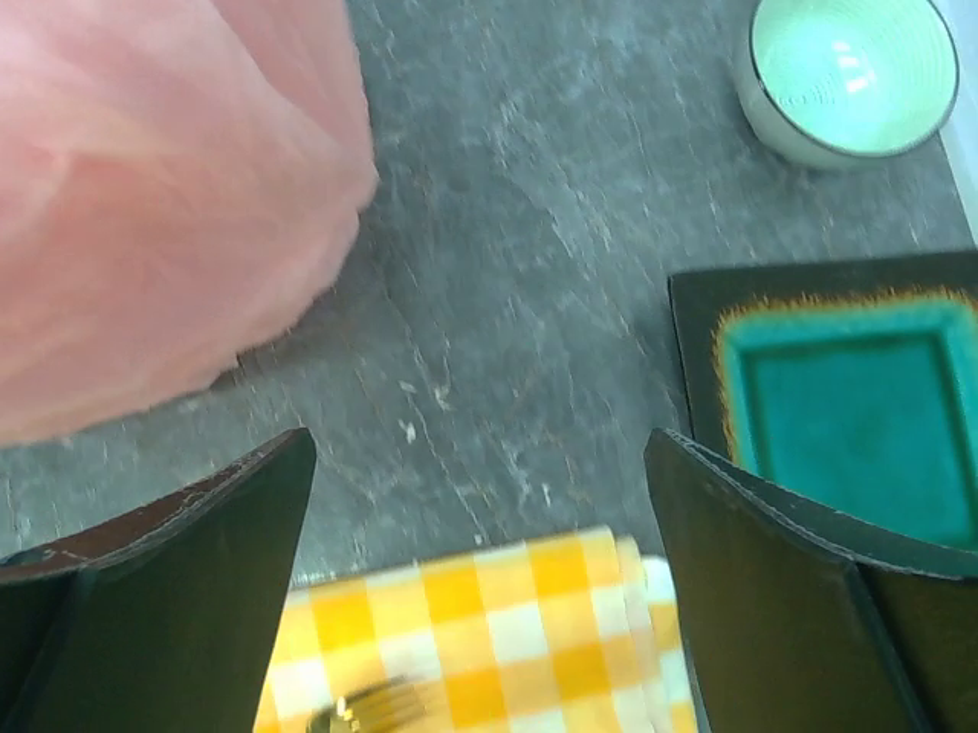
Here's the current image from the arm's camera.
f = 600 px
If a spotlight crossed the photo starting at the right edge, would it light the square green plate @ 830,373 before or after lighting the centre?
[A] before [B] after
A
For the slowest grab of the square green plate @ 830,373, should the gripper parked at the right or left edge of the picture be used?
[A] right [B] left
B
